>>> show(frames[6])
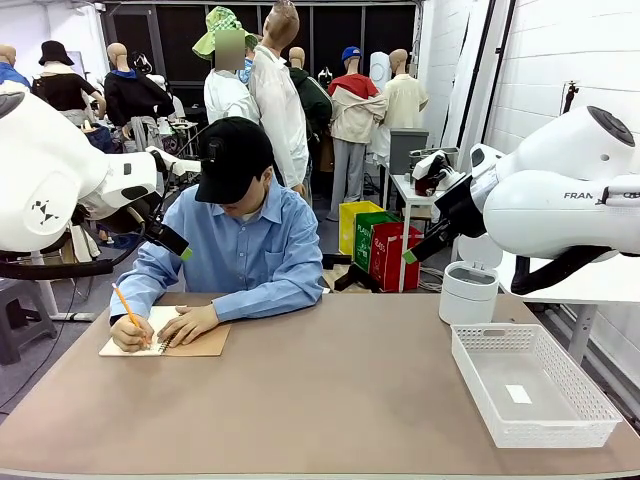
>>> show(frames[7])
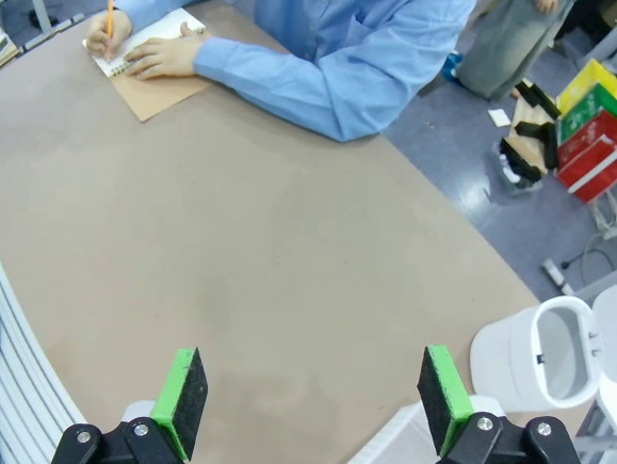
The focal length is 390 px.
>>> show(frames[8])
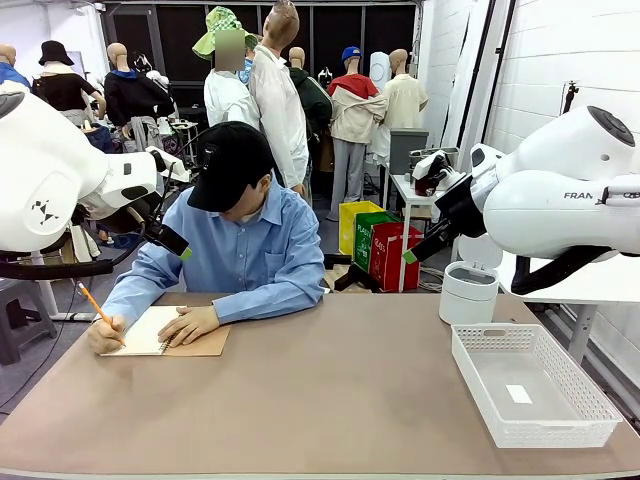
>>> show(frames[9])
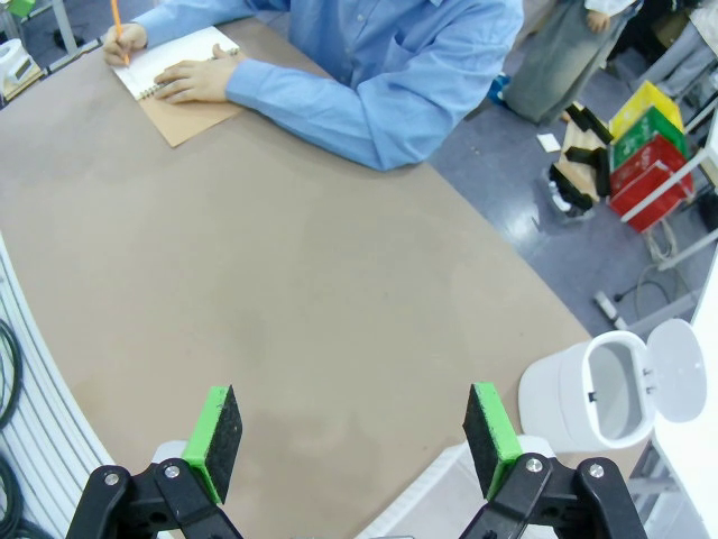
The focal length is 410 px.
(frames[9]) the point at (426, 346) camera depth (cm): 50
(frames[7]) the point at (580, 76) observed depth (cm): 198
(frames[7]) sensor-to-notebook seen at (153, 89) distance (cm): 58
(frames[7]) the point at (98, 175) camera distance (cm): 51
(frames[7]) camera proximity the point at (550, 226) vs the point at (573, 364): point at (573, 364)
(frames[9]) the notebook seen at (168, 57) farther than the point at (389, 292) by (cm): 9
